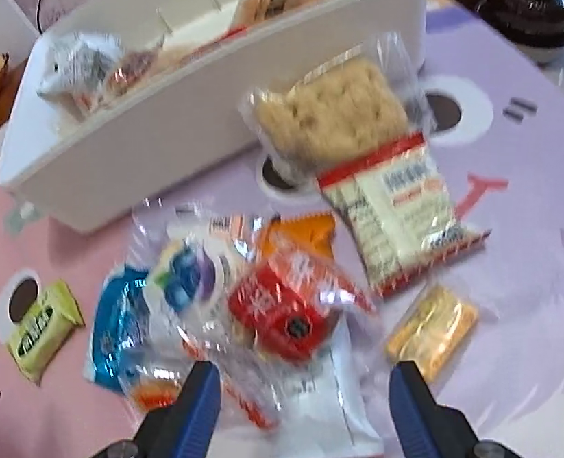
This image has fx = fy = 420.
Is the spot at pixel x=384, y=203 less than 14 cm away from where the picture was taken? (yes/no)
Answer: no
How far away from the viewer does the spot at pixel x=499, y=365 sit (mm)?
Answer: about 170 mm
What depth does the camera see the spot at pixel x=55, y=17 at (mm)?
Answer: about 1163 mm
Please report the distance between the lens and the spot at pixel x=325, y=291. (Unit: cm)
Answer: about 17.2 cm
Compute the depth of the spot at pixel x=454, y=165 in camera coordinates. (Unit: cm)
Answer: about 23.1 cm
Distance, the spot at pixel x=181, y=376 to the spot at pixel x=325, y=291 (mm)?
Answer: about 88 mm
